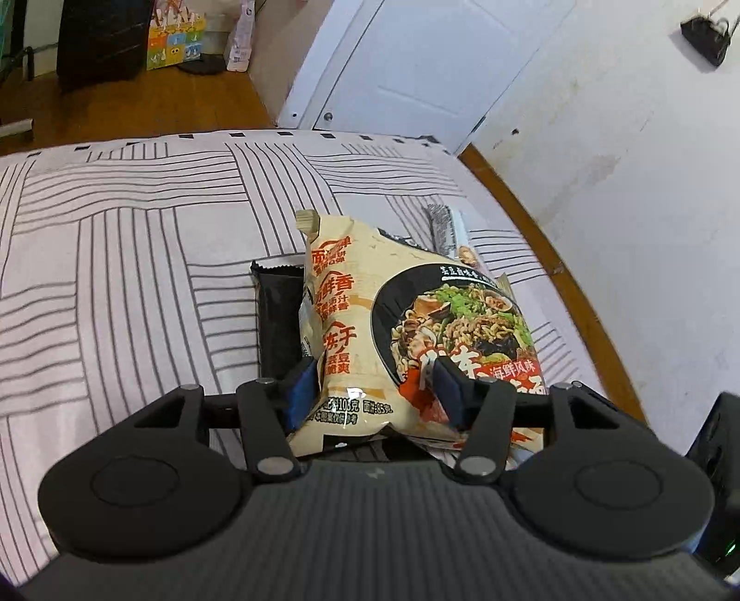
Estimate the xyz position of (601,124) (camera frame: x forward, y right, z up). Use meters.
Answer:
(1.117, 0.973, 0.686)

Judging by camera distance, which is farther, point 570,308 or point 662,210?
point 570,308

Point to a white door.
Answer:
(416, 70)

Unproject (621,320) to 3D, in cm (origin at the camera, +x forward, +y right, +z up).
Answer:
(119.9, 106.5, -15.3)

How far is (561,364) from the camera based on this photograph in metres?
0.317

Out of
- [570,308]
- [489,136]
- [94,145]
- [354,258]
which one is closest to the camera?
[354,258]

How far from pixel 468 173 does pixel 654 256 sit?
1133mm

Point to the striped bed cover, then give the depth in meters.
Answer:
(116,278), 0.168 meters

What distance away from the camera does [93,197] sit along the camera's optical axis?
18.6cm

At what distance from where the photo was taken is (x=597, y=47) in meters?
1.003

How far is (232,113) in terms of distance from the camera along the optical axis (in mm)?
1061

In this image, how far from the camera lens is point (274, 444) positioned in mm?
68

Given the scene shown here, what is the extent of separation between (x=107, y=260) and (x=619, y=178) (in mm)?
1574

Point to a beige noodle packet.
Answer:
(416, 333)

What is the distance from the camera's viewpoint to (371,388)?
0.128m

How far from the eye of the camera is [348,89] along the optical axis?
43.18 inches

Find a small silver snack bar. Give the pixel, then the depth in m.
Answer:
(451,231), 0.308 m

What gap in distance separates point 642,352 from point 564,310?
1.198 metres

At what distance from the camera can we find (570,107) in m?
1.207

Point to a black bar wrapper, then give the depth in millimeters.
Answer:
(278,319), 202 millimeters

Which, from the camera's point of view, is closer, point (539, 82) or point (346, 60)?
point (346, 60)

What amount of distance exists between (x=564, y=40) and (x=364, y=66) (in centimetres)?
98.0
